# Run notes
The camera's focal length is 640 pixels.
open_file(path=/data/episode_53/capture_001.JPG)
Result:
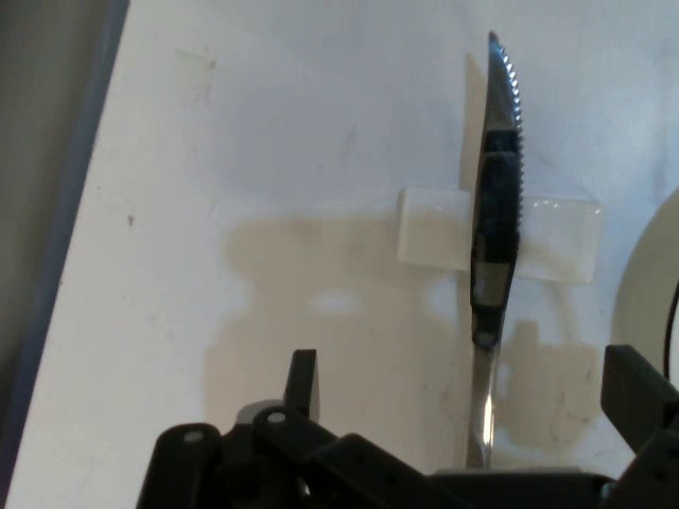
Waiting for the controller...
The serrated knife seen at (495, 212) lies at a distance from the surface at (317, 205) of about 0.07 meters.
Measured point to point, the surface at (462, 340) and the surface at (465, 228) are 0.05 meters apart.
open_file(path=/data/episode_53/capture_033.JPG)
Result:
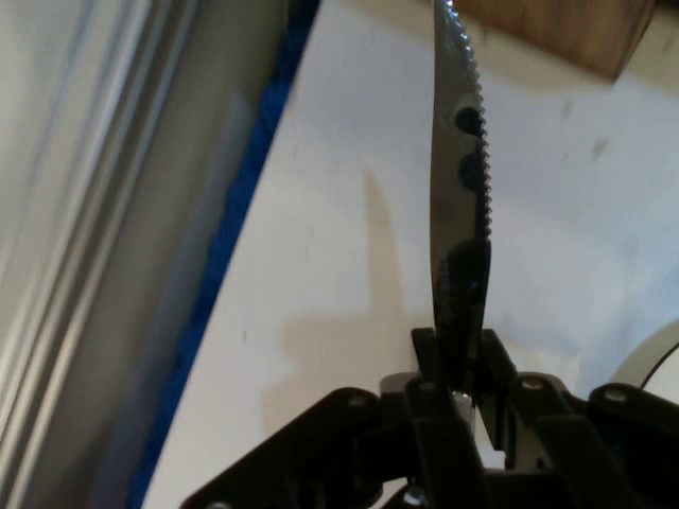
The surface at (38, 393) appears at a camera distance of 0.45 meters.
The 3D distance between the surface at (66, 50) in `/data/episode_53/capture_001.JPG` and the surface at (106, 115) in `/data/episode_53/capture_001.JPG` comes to 0.19 meters.
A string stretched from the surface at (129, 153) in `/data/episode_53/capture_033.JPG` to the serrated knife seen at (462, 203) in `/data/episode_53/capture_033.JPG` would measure 0.34 meters.
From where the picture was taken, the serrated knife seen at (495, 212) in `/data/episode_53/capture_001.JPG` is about 0.23 meters away.
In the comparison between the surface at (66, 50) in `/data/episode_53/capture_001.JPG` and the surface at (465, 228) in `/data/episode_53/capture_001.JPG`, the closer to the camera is the surface at (465, 228) in `/data/episode_53/capture_001.JPG`.
